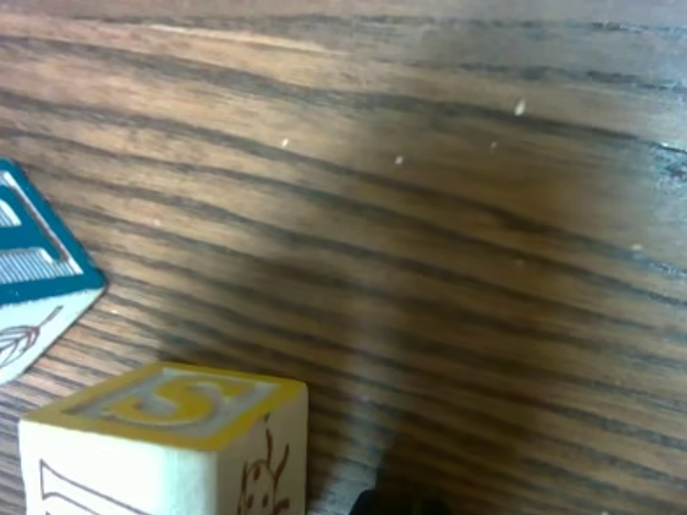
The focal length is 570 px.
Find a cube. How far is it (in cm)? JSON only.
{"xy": [162, 457], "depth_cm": 7.0}
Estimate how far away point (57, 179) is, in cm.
10.2
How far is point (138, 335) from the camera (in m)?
0.104
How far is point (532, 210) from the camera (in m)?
0.085
